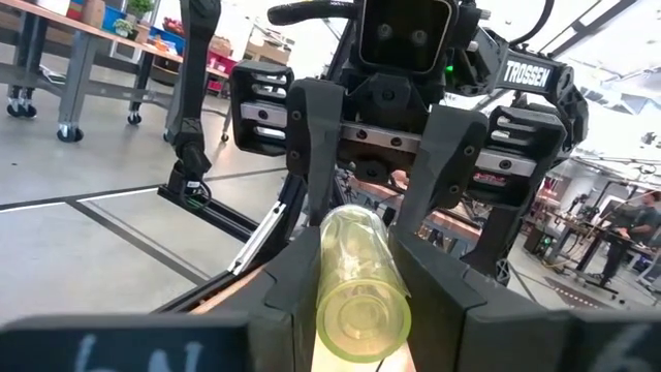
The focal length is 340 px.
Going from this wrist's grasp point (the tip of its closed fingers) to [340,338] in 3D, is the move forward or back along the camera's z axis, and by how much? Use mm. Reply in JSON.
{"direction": "back", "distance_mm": 28}

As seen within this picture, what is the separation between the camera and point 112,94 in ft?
11.039

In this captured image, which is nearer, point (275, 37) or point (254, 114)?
point (254, 114)

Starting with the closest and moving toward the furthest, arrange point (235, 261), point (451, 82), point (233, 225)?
1. point (451, 82)
2. point (235, 261)
3. point (233, 225)

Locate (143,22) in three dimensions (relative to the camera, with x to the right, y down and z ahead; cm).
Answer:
(-179.4, -157.4, 320.3)

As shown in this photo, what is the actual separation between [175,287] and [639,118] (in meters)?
6.012

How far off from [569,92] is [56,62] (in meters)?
4.337

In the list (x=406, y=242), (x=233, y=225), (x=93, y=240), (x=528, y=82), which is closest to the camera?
(x=406, y=242)

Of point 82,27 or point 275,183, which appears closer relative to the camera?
point 82,27

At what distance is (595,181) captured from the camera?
500.0cm

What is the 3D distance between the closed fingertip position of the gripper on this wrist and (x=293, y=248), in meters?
0.030

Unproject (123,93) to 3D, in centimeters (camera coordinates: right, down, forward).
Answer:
(-215.2, -96.3, 348.1)

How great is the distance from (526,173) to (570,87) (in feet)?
0.994

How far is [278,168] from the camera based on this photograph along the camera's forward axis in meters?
4.641

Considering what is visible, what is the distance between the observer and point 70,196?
2141mm

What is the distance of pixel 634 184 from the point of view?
4.708m

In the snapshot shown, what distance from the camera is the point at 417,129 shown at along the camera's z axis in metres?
0.198

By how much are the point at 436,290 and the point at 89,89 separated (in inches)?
155.74

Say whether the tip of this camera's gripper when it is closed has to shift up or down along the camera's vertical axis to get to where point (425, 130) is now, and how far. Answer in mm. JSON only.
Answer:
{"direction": "up", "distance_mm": 46}

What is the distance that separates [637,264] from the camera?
4678 mm

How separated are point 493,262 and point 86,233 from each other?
214.4cm

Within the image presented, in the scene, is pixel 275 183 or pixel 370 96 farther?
pixel 275 183

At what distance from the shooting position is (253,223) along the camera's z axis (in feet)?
2.319

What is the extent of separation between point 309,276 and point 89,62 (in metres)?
3.559

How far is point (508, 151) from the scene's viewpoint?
7.36 inches

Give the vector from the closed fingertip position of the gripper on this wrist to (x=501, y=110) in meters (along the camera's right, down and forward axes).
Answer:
(0.080, -0.058, 0.067)

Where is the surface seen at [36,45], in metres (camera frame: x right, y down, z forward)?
(-2.555, -1.219, 2.902)
